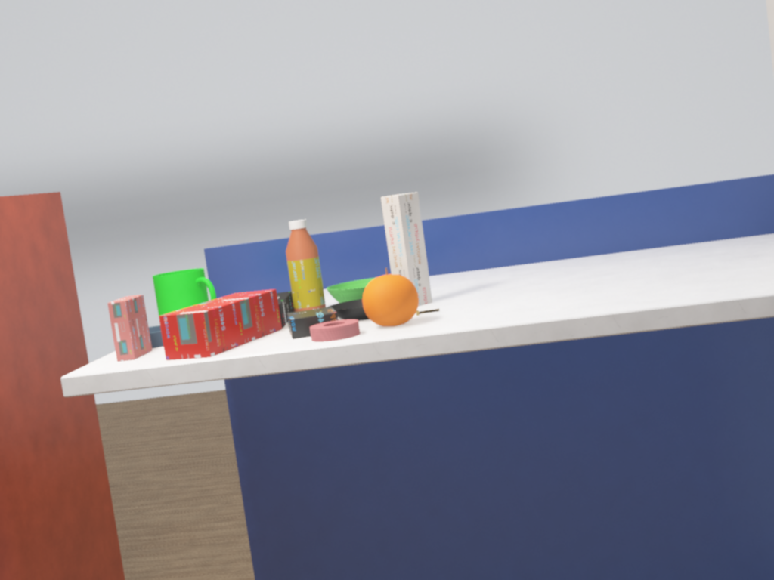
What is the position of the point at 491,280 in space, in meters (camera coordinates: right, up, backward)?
(0.193, 0.017, -2.037)

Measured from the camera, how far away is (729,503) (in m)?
2.26

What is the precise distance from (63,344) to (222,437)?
2897 mm

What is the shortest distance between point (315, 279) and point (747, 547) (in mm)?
1095

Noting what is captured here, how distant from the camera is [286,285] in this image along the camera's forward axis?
91.32 inches

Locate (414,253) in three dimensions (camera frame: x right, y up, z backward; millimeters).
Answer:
(45, 60, -1795)

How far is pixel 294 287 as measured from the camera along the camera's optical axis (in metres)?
1.87

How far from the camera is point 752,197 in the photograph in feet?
7.16

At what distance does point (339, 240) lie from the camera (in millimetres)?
2294

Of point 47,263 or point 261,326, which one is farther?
point 47,263

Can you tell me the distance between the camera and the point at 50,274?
7.472 ft

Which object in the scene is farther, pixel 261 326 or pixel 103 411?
pixel 103 411

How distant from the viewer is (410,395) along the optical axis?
231.5 cm

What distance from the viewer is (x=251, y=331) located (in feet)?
5.42

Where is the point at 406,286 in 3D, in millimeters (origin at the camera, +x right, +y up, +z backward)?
(28, 5, -1577)

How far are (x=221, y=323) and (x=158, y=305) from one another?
0.37 m

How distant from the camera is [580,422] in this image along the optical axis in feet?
7.47

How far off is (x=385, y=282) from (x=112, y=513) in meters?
1.17

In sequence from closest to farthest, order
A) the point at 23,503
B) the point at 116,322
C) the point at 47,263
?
1. the point at 116,322
2. the point at 23,503
3. the point at 47,263

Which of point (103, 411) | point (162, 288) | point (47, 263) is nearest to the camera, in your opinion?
point (162, 288)

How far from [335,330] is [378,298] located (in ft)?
0.26

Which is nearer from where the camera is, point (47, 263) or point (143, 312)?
point (143, 312)

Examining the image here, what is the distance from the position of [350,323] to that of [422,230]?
0.31m
